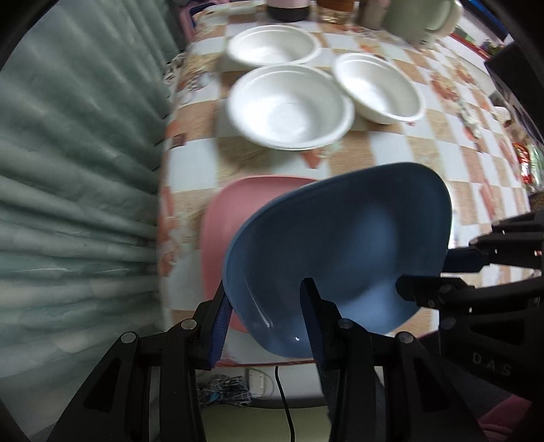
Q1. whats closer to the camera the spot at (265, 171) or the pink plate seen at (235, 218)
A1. The pink plate seen at (235, 218)

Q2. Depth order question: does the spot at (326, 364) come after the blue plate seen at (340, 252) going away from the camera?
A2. No

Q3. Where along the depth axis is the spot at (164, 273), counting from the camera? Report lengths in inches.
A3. About 8.4 inches

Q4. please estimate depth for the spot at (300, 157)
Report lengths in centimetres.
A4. About 22.4 centimetres

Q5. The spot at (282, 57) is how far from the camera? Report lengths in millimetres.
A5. About 246 millimetres

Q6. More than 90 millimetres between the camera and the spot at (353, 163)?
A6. Yes

